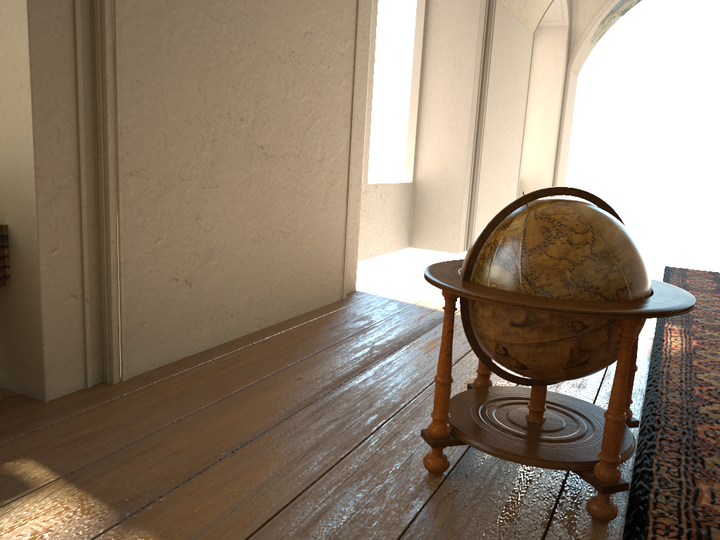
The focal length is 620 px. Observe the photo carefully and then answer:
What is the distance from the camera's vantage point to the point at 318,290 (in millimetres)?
6262

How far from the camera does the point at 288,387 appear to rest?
4138mm

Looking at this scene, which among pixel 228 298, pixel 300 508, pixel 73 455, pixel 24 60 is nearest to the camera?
pixel 300 508

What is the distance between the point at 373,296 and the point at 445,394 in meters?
4.03

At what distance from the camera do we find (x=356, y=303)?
6613 mm

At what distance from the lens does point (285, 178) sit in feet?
17.9

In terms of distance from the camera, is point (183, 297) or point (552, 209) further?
point (183, 297)

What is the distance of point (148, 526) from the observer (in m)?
2.55

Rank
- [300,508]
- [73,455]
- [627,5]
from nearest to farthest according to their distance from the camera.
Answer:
[300,508], [73,455], [627,5]

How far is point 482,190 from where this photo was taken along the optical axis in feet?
36.3

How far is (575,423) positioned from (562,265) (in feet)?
3.32

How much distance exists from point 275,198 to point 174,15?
173cm

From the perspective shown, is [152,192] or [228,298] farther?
[228,298]

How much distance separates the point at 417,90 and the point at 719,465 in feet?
27.3

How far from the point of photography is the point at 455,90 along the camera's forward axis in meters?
10.2

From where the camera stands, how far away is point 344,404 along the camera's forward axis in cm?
391

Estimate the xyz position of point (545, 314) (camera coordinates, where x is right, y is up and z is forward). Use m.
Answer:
(0.80, -0.14, 2.71)

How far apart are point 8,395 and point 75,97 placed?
71.6 inches

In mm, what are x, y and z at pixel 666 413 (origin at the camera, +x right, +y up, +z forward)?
(1967, -839, 4004)

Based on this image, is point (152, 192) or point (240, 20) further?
point (240, 20)

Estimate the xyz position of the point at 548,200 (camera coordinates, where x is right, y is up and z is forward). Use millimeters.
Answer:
(895, 389, 2967)

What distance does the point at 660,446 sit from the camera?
3516mm

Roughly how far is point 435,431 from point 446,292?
2.26 feet
